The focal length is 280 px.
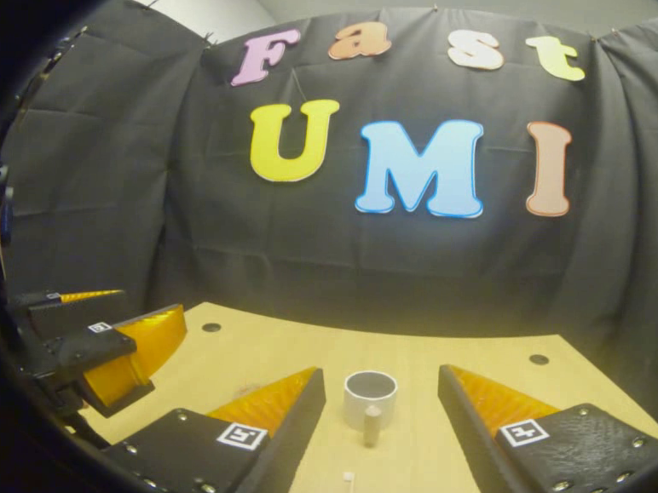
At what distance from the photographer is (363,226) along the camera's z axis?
755 millimetres

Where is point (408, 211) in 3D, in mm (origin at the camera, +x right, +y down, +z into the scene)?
(213, -108, 708)

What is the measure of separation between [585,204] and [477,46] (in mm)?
704

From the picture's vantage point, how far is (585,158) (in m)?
0.499

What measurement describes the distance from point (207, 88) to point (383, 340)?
1222mm

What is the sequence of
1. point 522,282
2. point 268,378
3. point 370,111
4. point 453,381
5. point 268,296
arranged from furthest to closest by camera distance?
point 268,296
point 370,111
point 522,282
point 268,378
point 453,381

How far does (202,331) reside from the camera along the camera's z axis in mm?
621

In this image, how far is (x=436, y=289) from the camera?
0.706 m

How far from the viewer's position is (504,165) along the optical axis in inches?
23.61

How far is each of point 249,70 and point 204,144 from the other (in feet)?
1.227

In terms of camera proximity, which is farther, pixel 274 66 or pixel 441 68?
pixel 274 66

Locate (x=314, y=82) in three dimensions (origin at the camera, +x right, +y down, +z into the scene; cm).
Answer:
(-8.1, -61.9, 76.4)

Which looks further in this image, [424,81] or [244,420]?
[424,81]

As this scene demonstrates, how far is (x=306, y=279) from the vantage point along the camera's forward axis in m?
0.832

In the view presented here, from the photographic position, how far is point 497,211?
0.620 meters

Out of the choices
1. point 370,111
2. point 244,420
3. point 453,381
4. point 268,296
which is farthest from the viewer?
point 268,296

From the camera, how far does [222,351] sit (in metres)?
0.548

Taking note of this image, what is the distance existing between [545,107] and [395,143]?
509 millimetres

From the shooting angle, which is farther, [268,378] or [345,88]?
[345,88]

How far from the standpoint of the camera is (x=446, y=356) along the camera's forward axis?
0.553 m

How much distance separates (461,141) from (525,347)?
669 millimetres

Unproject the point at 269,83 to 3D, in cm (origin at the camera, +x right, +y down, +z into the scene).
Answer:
(-25.0, -65.7, 80.8)

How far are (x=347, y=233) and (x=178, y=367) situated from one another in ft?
1.938
